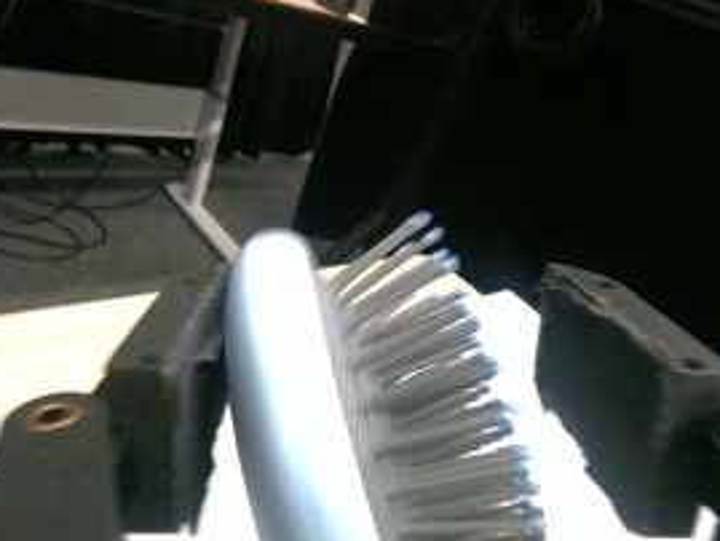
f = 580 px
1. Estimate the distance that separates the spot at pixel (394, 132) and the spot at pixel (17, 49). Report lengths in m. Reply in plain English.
That's roughly 0.92 m.
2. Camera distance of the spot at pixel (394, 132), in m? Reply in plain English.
Its depth is about 1.48 m.
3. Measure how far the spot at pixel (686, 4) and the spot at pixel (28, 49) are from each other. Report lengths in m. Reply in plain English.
They're about 1.42 m apart.
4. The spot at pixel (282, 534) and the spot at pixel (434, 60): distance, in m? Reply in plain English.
Somewhere around 1.42 m.
